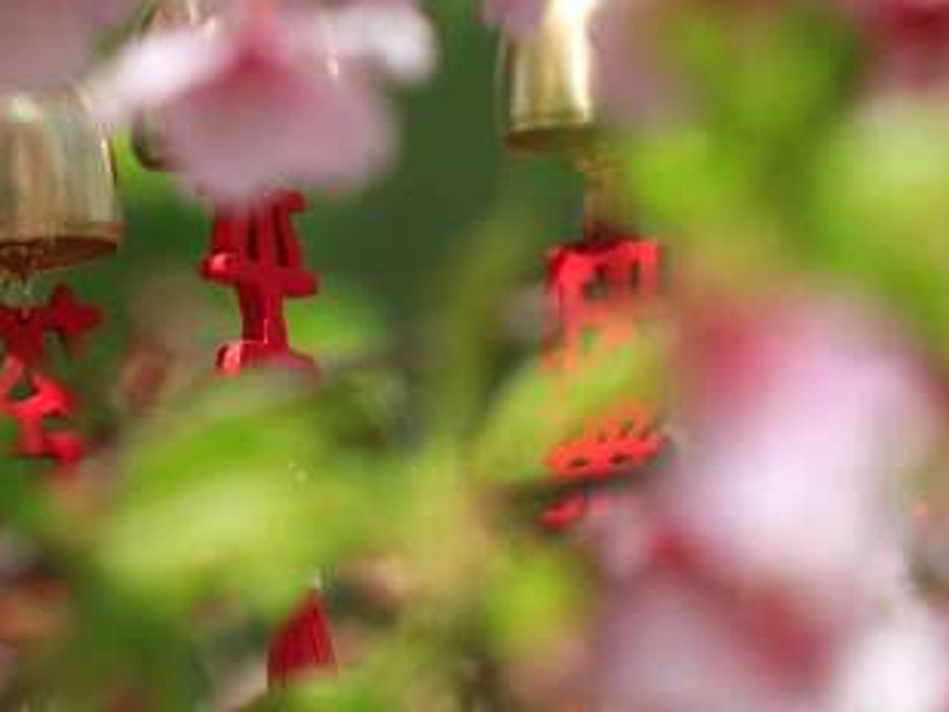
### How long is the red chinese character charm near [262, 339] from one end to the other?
8.7 cm

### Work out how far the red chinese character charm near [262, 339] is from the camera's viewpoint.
79.5 cm

